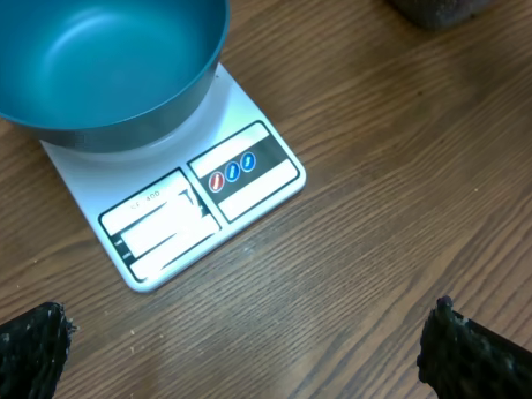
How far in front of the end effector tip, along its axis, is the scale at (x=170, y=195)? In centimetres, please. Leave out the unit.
16.9
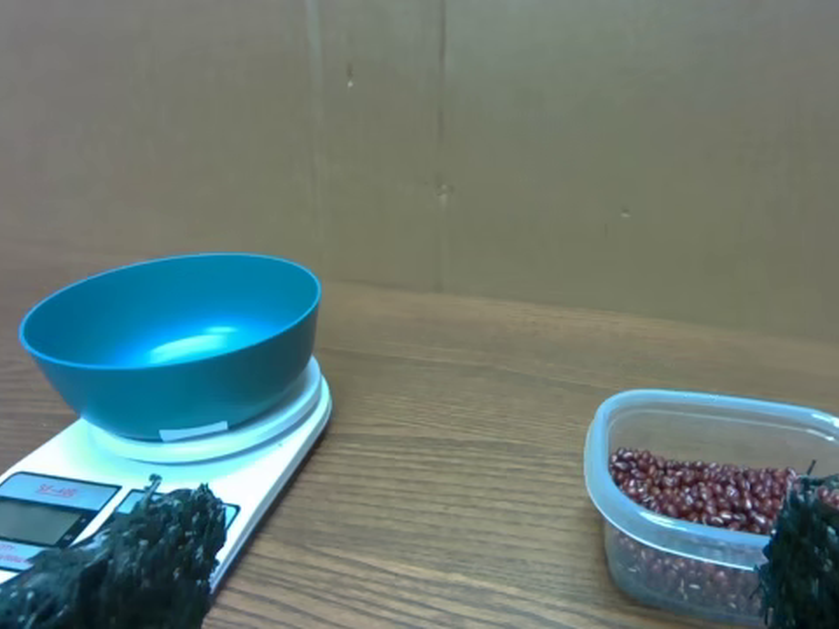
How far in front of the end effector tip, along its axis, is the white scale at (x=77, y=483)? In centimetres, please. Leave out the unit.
17.8
